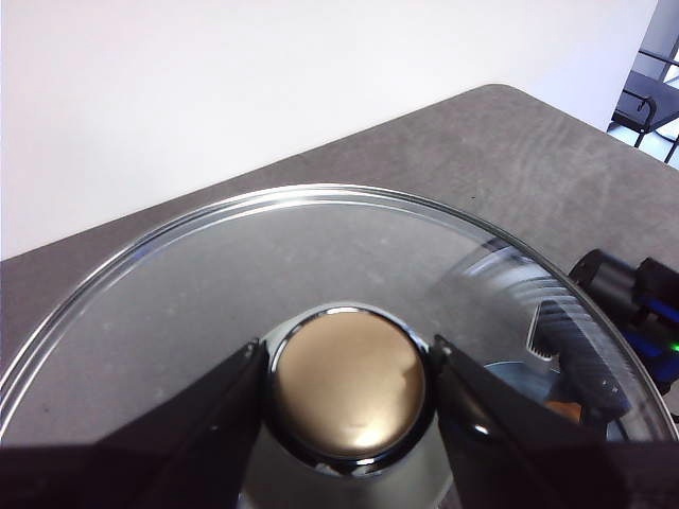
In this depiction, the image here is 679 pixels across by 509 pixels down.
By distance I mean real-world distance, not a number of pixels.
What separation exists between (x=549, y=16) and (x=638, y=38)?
555mm

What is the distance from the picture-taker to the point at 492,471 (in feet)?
0.283

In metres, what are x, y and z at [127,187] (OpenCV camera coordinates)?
(-0.337, -0.105, 0.744)

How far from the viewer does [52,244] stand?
2.394 feet

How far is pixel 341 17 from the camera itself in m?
0.796

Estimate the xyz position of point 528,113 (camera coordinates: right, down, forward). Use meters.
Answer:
(0.385, -0.300, 1.028)

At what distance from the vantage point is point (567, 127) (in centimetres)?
98.7

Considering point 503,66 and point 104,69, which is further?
point 503,66

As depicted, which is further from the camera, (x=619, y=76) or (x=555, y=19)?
(x=619, y=76)

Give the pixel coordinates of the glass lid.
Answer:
(318, 256)

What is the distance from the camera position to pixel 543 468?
70 mm

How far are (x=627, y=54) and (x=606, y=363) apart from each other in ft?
5.365

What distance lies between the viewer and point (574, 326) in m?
0.225

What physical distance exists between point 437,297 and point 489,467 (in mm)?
480

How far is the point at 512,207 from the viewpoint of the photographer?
0.807 meters

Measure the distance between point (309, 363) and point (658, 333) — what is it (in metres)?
0.318

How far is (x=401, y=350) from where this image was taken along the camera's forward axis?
0.381 feet

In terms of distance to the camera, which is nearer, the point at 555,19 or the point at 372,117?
the point at 372,117
